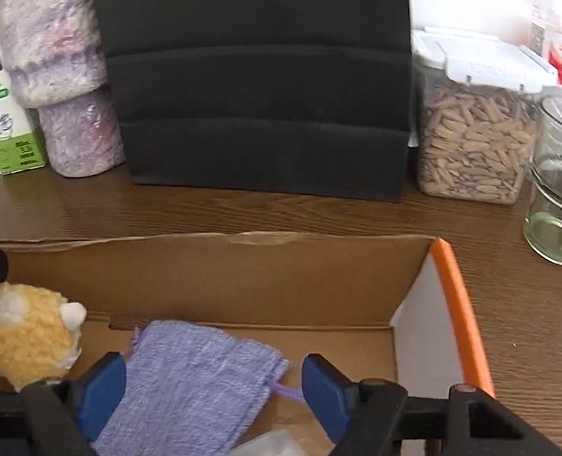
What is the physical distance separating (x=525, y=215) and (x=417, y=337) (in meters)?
0.208

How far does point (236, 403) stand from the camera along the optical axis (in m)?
0.172

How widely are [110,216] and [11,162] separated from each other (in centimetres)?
20.9

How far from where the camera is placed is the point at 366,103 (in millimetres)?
301

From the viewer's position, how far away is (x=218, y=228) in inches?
13.07

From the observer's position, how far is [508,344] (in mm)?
225

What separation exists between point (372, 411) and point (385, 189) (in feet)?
0.902

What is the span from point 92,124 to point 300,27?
9.28 inches

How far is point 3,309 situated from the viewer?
0.178m

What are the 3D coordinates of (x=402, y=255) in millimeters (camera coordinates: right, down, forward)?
(61, 13, 203)

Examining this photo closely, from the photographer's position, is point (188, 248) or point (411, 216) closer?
point (188, 248)

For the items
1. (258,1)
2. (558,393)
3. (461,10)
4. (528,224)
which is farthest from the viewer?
(461,10)

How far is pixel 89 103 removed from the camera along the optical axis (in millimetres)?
374

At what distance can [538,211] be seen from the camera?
286 mm

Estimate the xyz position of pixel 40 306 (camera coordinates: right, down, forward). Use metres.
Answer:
(-0.124, 0.040, 0.189)

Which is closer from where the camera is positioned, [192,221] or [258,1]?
[258,1]

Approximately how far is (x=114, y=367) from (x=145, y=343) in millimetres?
124

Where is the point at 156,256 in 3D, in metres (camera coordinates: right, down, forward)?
(-0.066, 0.015, 0.214)

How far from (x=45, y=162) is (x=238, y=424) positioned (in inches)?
17.00

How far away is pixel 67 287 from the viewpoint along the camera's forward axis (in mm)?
234

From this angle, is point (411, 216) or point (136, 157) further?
point (136, 157)

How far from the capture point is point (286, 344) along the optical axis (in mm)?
234

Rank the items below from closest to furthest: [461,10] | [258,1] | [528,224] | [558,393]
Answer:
[558,393]
[258,1]
[528,224]
[461,10]
